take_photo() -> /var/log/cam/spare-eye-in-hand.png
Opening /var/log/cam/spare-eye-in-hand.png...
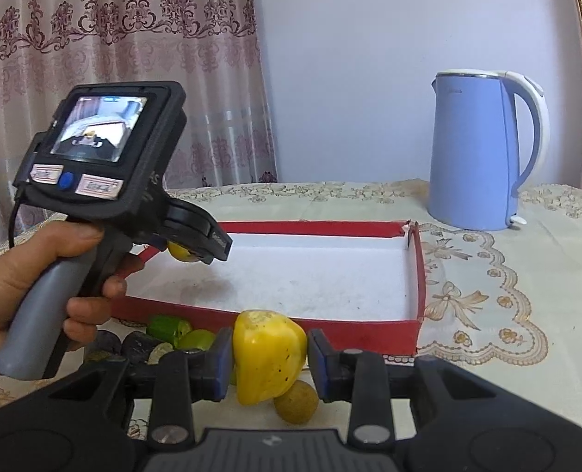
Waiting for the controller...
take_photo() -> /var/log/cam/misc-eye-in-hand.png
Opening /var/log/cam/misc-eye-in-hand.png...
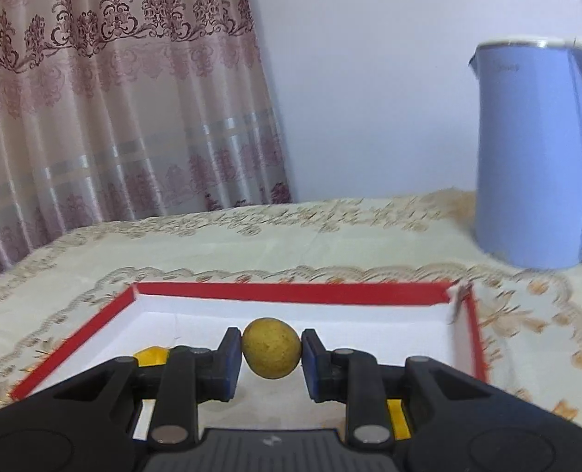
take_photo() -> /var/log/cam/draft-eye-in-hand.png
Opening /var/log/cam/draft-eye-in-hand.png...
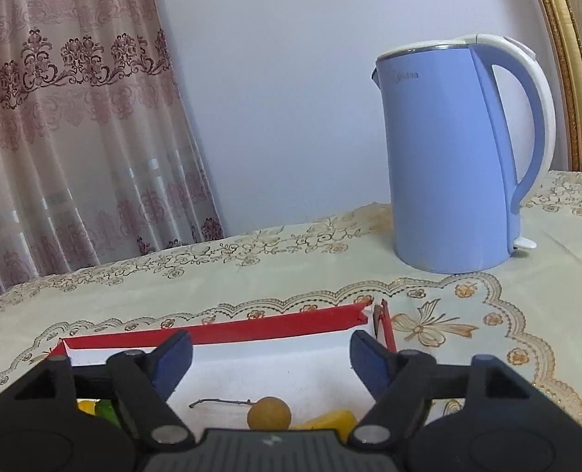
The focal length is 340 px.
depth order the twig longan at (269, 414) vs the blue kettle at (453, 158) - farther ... The blue kettle
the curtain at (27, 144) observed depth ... 82.2 cm
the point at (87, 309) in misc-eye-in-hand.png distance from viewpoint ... 37.1 cm
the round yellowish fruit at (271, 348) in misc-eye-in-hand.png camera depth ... 12.7 cm
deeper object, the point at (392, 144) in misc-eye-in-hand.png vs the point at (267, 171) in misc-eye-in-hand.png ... The point at (267, 171) in misc-eye-in-hand.png
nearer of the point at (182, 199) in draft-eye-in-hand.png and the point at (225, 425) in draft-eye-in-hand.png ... The point at (225, 425) in draft-eye-in-hand.png
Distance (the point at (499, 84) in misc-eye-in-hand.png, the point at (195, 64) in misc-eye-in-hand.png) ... 110.6 cm
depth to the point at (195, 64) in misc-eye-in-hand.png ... 110.8 cm
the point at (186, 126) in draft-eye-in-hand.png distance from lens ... 127.8 cm
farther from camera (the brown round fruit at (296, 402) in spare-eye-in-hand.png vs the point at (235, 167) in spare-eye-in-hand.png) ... The point at (235, 167) in spare-eye-in-hand.png
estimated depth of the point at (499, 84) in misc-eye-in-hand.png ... 26.8 cm
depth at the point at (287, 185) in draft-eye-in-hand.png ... 122.2 cm
